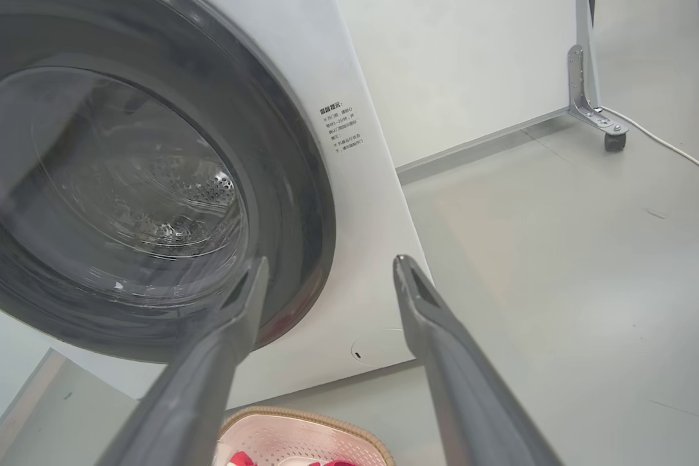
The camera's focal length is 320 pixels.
The wheel @ (613, 141) lies at roughly 74.6 cm from the camera.
The physical width of the small sewn label @ (340, 120) comes out to 3.2 cm.
distance from the white washing machine @ (158, 149) to the basket @ (288, 437) is roughly 43.7 cm
Of the small sewn label @ (340, 120) and the basket @ (288, 437), the shallower in depth is the small sewn label.
The white washing machine @ (158, 149) lies at roughly 35.5 cm from the camera.
